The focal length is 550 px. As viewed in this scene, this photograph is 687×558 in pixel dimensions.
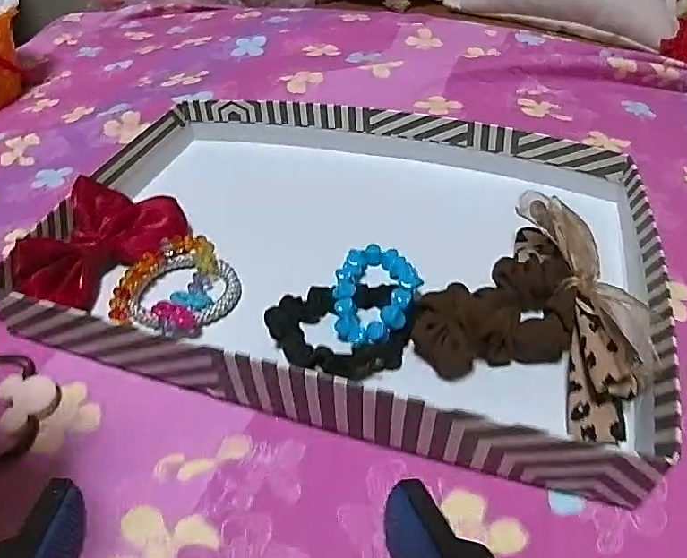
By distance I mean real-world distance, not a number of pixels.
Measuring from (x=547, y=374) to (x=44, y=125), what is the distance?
52.0cm

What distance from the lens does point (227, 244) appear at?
0.314m

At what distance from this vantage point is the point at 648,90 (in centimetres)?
52.0

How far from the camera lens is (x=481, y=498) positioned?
0.638ft

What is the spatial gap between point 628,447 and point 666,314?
60 mm

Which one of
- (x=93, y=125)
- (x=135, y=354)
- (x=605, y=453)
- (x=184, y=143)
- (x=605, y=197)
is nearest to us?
(x=605, y=453)

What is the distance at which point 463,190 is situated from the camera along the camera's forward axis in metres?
0.348

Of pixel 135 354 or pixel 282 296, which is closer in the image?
pixel 135 354

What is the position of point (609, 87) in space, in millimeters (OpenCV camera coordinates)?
(285, -203, 509)

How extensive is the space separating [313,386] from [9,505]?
0.139m

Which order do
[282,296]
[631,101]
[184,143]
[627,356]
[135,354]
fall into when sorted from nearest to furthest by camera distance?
[627,356] → [135,354] → [282,296] → [184,143] → [631,101]

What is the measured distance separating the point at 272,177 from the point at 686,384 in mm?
281

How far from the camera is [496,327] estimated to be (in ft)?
0.763

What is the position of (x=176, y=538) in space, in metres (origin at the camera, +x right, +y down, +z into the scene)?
(-0.059, 0.096, 0.181)

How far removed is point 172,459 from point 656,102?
0.565 m

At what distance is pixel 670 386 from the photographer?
18.9cm

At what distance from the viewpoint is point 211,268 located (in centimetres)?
28.3

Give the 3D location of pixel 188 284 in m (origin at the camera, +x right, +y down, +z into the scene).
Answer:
(-0.079, 0.002, 0.277)

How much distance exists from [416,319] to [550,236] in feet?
0.269

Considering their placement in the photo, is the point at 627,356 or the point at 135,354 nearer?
the point at 627,356

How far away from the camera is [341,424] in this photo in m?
0.209

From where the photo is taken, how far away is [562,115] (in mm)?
453

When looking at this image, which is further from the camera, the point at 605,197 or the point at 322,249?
the point at 605,197
